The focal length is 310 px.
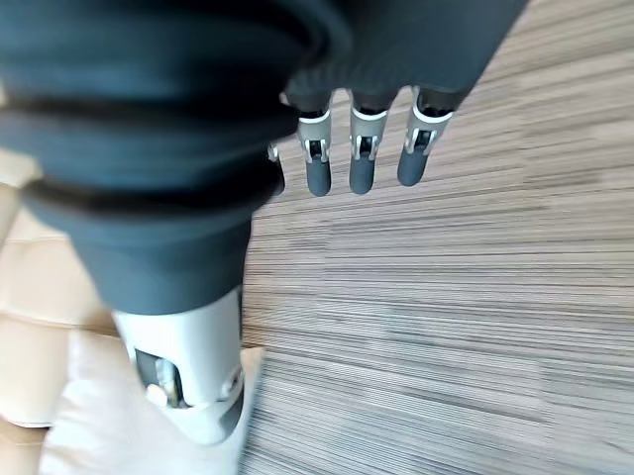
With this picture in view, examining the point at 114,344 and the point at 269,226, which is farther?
the point at 269,226

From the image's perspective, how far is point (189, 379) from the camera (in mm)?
73

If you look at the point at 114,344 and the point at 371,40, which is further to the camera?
the point at 114,344

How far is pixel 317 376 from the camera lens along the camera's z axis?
0.68 m

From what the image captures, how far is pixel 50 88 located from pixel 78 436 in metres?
0.76

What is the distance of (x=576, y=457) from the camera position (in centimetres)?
43.4

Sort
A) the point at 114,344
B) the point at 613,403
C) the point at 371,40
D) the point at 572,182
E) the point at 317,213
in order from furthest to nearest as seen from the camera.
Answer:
the point at 317,213
the point at 114,344
the point at 572,182
the point at 613,403
the point at 371,40

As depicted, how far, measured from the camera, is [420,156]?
148 millimetres

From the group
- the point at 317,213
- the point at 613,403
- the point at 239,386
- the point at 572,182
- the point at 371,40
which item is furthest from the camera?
the point at 317,213

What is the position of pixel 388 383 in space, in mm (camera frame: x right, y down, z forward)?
(164, 250, 594)

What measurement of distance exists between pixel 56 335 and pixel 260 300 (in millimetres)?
442

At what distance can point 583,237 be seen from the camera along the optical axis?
0.51 meters

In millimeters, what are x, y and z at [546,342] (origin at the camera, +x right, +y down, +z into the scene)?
(386, 145, 496)

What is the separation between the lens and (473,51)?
0.07 meters

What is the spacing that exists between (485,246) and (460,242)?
0.144 feet

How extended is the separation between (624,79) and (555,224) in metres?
0.29

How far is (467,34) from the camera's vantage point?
2.41 inches

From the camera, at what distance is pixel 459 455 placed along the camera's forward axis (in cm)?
50.4

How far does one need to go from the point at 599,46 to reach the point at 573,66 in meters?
0.06

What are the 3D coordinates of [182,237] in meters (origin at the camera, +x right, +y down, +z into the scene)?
(-0.019, -0.002, 0.051)

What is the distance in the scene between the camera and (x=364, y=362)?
63.2 centimetres

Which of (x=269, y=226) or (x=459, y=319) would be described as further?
(x=269, y=226)

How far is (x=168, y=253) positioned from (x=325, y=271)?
70.7cm
